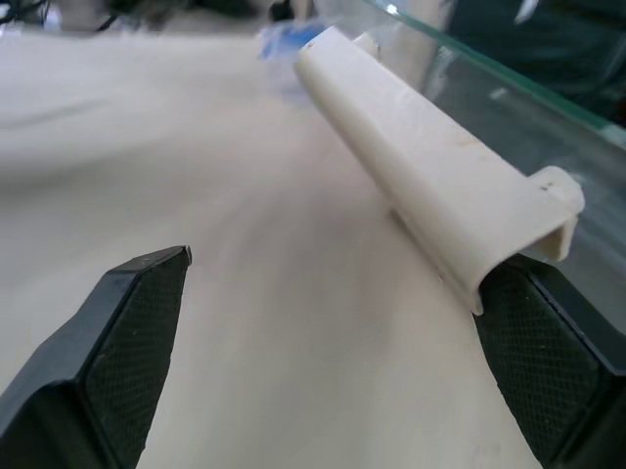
Camera-to-point at x=126, y=358 range (mm)? Number only.
65
I need to know if the point at x=126, y=269 is closer than 40 mm to the camera.
no
How far off is the point at x=469, y=270 from the point at x=126, y=358 (mm)? Number only.
65
Along the viewing direction, how far away is the point at x=511, y=392 (mm)? Number only.
75
